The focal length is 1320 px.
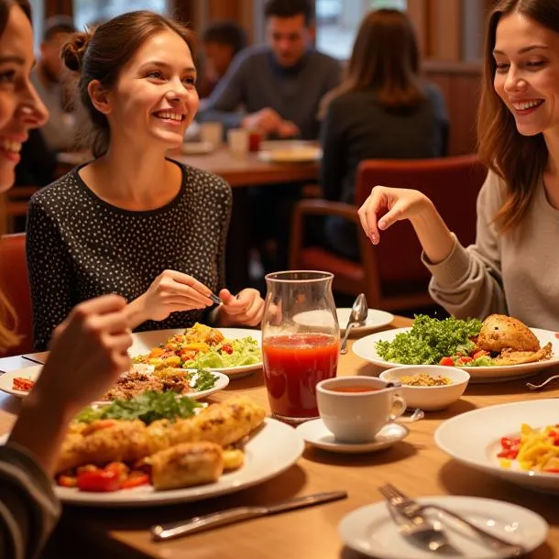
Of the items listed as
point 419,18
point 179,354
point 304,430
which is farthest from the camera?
point 419,18

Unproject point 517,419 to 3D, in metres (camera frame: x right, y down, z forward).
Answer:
(0.33, 0.20, 1.84)

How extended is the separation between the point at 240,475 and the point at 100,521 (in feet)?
0.59

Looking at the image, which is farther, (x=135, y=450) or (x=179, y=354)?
(x=179, y=354)

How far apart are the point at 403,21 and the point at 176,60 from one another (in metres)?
2.52

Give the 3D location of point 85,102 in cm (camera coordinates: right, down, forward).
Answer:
(-42, -39, 286)

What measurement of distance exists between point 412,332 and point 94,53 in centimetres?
100

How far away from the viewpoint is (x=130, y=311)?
2.29 m

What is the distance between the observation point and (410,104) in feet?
16.9

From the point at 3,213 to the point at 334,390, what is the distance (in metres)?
0.51

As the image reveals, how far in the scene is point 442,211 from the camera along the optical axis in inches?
176

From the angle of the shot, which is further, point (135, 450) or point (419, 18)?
point (419, 18)

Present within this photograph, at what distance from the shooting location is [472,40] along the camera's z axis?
23.6 ft

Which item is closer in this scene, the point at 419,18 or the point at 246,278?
the point at 246,278

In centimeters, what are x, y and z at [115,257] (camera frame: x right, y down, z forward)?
(-34, -5, 271)

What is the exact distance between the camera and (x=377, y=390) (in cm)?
179

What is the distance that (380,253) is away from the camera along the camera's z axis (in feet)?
15.2

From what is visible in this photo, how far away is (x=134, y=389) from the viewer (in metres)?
1.99

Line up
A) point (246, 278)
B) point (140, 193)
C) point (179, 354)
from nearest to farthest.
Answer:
point (179, 354), point (140, 193), point (246, 278)

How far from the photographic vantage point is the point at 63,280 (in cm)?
268

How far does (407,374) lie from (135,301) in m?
0.57

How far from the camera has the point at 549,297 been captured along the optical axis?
2.60m

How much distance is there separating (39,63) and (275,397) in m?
5.01
